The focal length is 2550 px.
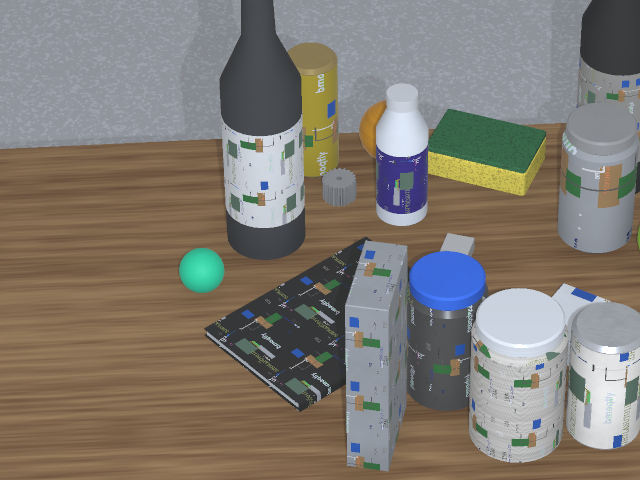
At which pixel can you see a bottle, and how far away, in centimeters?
(401, 159), 243.2 centimeters

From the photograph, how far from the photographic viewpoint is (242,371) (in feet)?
7.638

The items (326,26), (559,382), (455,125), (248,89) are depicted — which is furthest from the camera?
(326,26)

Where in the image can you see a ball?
(201, 270)

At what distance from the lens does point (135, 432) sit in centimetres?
226.9

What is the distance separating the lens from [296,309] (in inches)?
93.65

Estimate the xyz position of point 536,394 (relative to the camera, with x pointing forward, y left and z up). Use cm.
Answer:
(217.4, -18.5, -13.2)

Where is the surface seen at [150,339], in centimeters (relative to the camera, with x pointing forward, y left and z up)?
(236.4, 15.7, -9.2)

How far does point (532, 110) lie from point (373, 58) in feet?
0.964

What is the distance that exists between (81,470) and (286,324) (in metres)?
0.253

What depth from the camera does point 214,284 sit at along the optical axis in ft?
7.853

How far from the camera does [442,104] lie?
4.112m

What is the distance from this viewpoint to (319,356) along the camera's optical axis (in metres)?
2.328

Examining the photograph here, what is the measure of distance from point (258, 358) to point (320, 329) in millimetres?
69

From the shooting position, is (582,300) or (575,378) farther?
(582,300)

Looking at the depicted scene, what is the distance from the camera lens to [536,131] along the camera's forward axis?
8.331 ft

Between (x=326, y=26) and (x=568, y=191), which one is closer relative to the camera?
(x=568, y=191)

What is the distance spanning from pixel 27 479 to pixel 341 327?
0.332 metres

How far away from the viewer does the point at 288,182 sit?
2.398m
